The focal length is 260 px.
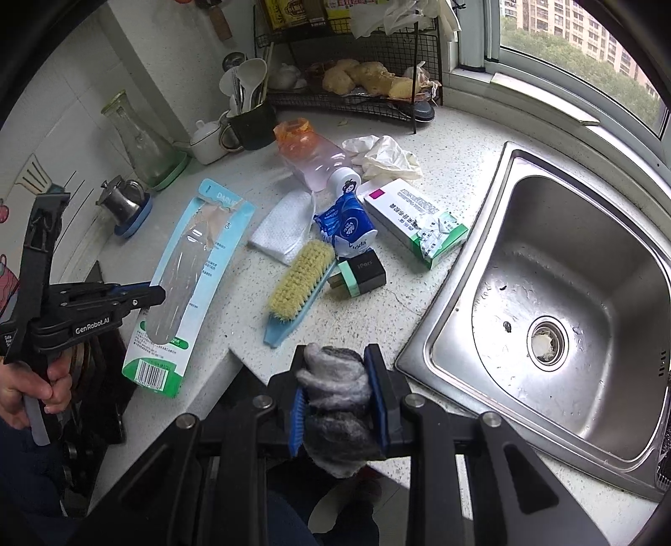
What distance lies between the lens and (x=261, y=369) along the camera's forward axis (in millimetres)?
239

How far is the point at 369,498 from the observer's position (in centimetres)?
69.8

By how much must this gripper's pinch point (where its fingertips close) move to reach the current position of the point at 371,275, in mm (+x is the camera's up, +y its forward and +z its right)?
(46, 101, 29)

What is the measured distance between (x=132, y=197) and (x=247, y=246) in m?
0.37

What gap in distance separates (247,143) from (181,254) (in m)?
0.31

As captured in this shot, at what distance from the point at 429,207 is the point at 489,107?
1.049ft

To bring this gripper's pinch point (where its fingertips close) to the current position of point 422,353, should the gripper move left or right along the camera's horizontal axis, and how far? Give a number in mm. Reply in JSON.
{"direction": "right", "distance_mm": 72}

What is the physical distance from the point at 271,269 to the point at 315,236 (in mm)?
65

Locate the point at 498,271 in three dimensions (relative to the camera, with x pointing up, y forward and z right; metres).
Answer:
(0.027, 0.424, 0.310)

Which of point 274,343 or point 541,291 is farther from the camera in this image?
point 541,291

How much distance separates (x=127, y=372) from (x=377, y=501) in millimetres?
968

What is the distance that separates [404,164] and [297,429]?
310mm

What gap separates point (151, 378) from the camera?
185 millimetres

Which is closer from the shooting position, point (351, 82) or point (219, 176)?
point (351, 82)

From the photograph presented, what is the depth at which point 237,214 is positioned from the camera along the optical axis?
244 mm

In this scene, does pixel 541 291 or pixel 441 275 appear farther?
pixel 541 291

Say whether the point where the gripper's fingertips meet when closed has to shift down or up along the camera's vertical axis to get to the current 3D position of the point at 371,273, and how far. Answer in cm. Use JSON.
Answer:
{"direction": "up", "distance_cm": 4.7}

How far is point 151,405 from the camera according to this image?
0.797ft

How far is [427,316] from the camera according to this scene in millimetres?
224

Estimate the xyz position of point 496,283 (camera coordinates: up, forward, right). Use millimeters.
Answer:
(4, 416, 298)

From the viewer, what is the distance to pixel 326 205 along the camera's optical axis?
1.034 feet

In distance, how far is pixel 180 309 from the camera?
0.21 m

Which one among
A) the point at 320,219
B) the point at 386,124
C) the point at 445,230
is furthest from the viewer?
the point at 386,124

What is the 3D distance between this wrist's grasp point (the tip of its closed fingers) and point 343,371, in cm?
3.7

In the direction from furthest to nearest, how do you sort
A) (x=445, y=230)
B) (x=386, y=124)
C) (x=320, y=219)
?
(x=386, y=124) → (x=320, y=219) → (x=445, y=230)

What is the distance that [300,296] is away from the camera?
237 millimetres

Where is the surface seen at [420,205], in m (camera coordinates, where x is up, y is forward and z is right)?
(0.086, 0.255, 0.088)
